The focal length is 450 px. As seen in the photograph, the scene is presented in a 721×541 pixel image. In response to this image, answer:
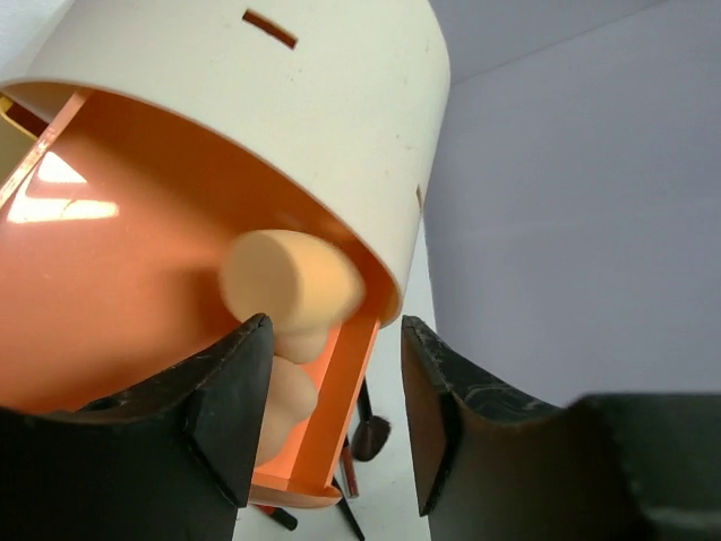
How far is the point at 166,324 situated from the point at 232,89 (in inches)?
4.15

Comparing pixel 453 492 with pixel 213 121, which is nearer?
pixel 453 492

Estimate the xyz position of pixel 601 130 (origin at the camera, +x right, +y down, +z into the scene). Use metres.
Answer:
(0.321, -0.186, 0.594)

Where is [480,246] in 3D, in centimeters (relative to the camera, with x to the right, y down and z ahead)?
(19.2, -3.9, 71.6)

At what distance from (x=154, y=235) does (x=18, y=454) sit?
0.17 meters

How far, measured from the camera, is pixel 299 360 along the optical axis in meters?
0.22

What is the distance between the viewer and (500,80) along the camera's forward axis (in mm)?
673

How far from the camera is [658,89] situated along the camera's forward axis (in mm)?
551

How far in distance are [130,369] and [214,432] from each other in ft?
0.39

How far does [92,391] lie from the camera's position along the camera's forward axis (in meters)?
0.17

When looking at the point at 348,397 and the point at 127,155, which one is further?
the point at 348,397

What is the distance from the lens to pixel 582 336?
24.80 inches

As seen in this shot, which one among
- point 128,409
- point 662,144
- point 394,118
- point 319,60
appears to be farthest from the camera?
point 662,144

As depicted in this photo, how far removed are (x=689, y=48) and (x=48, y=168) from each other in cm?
66.2

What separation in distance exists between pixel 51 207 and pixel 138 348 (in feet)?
0.21

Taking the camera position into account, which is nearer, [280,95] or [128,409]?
[128,409]

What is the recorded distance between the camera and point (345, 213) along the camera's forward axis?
0.589 feet

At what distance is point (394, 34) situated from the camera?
22.5 centimetres

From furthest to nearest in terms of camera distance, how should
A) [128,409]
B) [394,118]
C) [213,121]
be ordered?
[394,118], [213,121], [128,409]

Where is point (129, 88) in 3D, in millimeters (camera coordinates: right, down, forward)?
(-77, -61, 146)

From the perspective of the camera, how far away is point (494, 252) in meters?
0.70

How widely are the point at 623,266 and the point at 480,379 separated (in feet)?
1.96

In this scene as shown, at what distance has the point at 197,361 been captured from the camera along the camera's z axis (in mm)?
99
